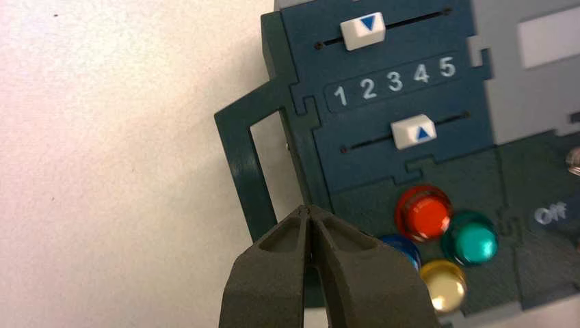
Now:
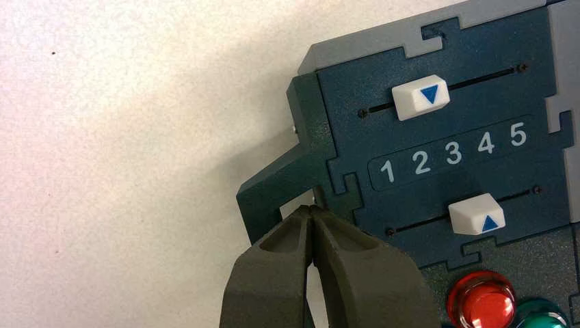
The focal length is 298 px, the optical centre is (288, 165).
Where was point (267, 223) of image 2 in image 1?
[242, 141]
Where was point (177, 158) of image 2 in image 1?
[165, 112]
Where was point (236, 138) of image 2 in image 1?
[218, 94]
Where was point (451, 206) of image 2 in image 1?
[393, 125]
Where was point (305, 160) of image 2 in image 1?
[271, 85]
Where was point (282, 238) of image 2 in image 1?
on the gripper
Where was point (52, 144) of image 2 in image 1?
[51, 98]
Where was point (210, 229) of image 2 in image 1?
[194, 179]
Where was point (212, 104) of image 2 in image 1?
[197, 63]
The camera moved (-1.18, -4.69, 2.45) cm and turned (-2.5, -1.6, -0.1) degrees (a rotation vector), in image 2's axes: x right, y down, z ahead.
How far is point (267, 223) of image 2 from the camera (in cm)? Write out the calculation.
Same point in image 1: (242, 141)
Lens distortion: small
With the camera's turn undone = (242, 141) rotated by (2.5, 1.6, 0.1) degrees = (250, 128)
Shift in y = 128 - 223 = -95 px
Pixels from centre = 128 - 165 = -37 px
Depth = (focal length * move down - pixels from centre * move ahead) / shift = (298 * (-4.69) - (-37) * 2.45) / (-95) = (-1397.62 - (-90.65)) / (-95) = -1306.97 / (-95) = 13.8 cm
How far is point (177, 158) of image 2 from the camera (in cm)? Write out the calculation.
Same point in image 1: (165, 112)
Lens distortion: small
With the camera's turn undone = (165, 112) rotated by (2.5, 1.6, 0.1) degrees = (174, 99)
Shift in y = 99 - 158 = -59 px
Pixels from centre = 99 - 165 = -66 px
Depth = (focal length * move down - pixels from centre * move ahead) / shift = (298 * (-4.69) - (-66) * 2.45) / (-59) = (-1397.62 - (-161.7)) / (-59) = -1235.92 / (-59) = 20.9 cm
